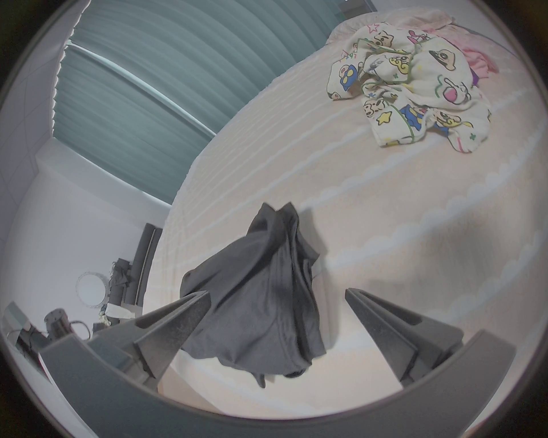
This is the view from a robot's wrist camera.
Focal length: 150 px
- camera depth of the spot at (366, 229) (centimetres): 12.8
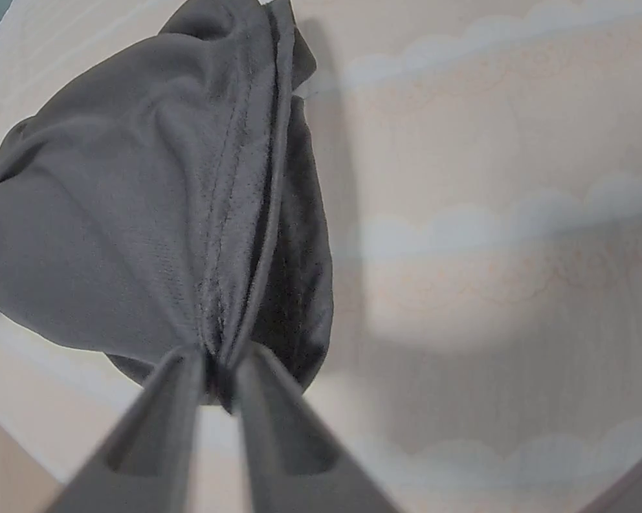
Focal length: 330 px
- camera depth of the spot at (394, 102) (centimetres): 13.3
